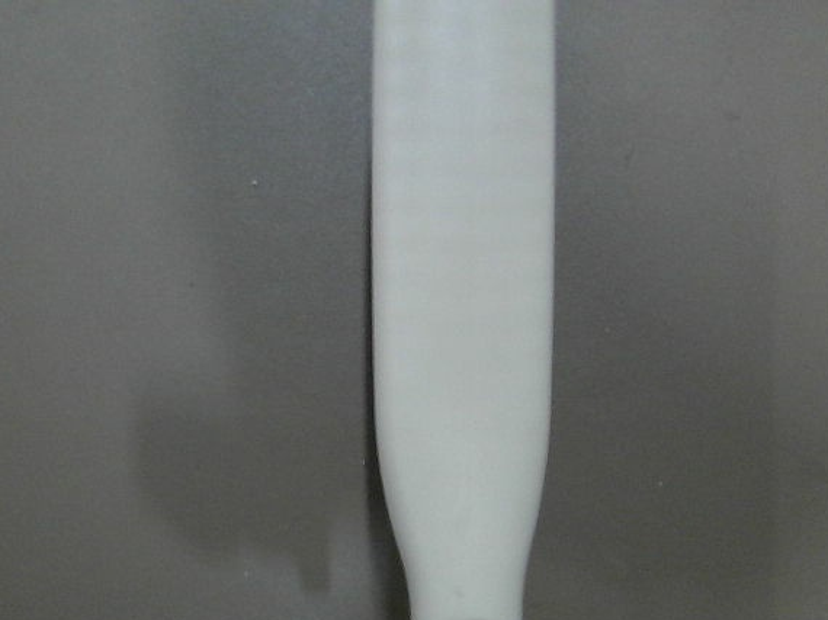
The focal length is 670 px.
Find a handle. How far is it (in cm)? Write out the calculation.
Location: (464, 292)
Opposite edges: (374, 348), (552, 348)
Size in the image = 552 − 374 = 178 px
True size ≈ 4.3 cm
Depth = focal length × true size ÷ size in the image = 670 × 4.3 ÷ 178 = 16.2 cm
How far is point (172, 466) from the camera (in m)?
0.199
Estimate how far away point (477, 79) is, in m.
0.153
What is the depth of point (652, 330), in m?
0.199
